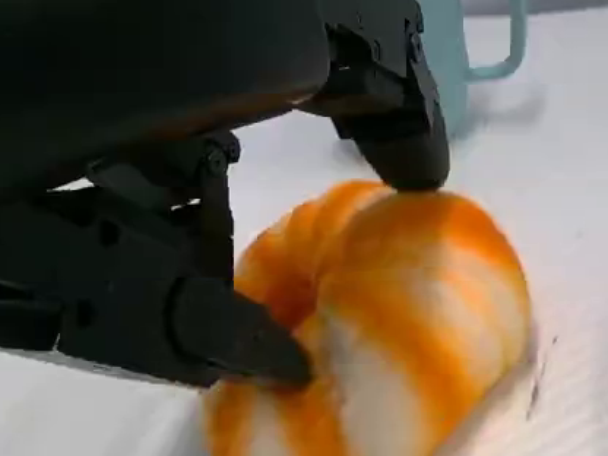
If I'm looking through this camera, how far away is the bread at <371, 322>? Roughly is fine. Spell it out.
fourteen centimetres
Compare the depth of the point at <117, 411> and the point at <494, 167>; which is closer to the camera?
the point at <117, 411>
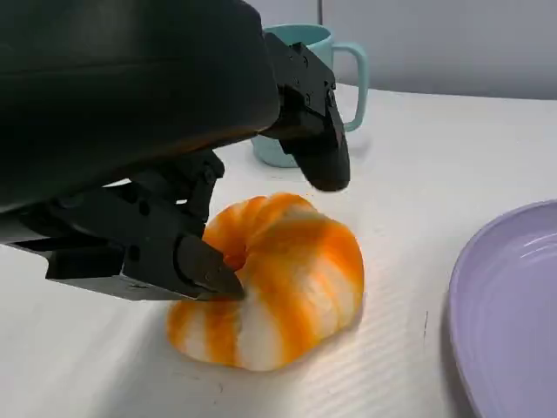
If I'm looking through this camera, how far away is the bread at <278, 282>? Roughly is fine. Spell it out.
fifteen centimetres
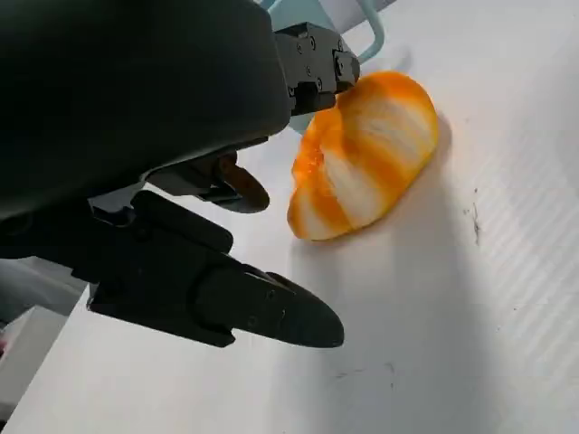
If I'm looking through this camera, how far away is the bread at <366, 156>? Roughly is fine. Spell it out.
seventeen centimetres
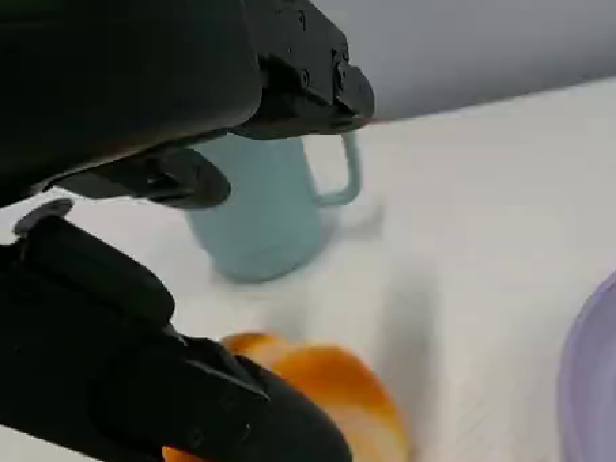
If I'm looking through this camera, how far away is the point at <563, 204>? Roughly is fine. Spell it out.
thirty centimetres
